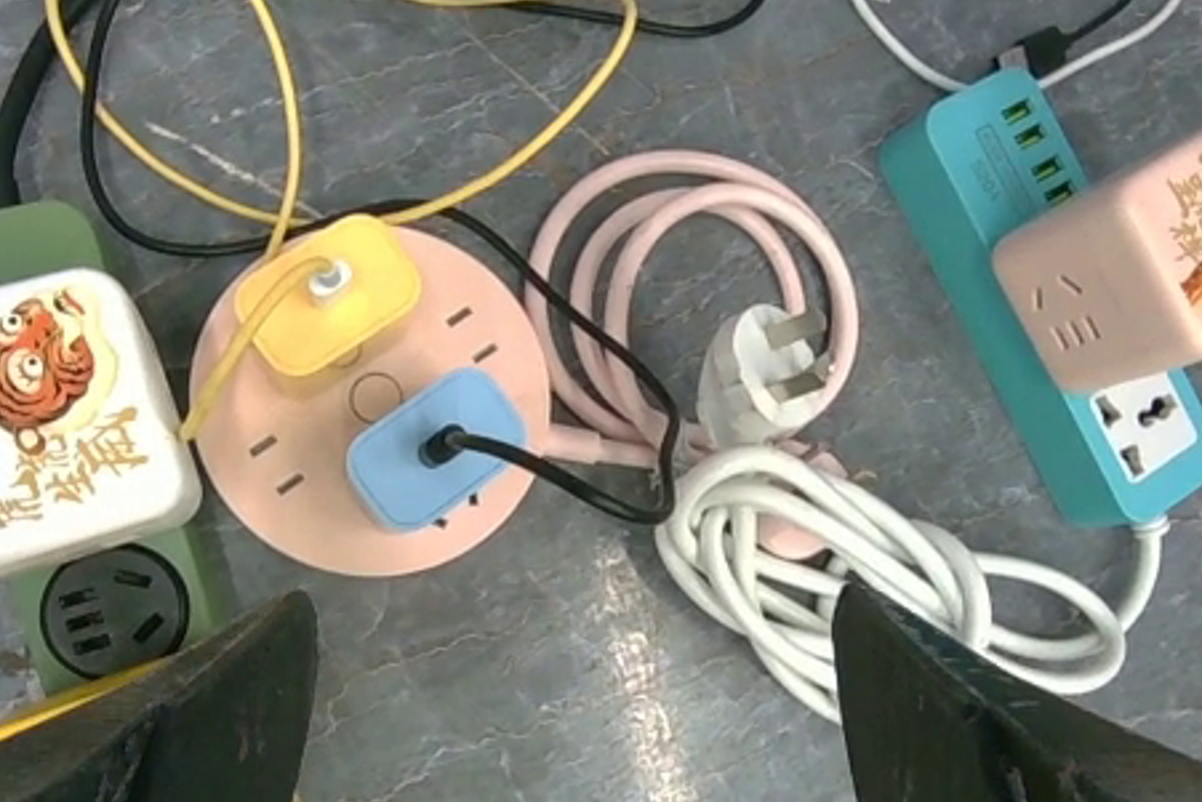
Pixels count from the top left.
Sweeping the teal power strip farther from the plug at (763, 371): fingers go on which side of the teal power strip, right or left, in the camera view?
Options: left | right
Answer: left
Sweeping across the picture rightward, which of the teal power strip or the plug gets touched last?
Options: the teal power strip | the plug
Answer: the teal power strip
With pixel rows counted downward from the top edge, which has the smaller row number, the teal power strip or the plug?
Options: the plug | the teal power strip
Answer: the teal power strip
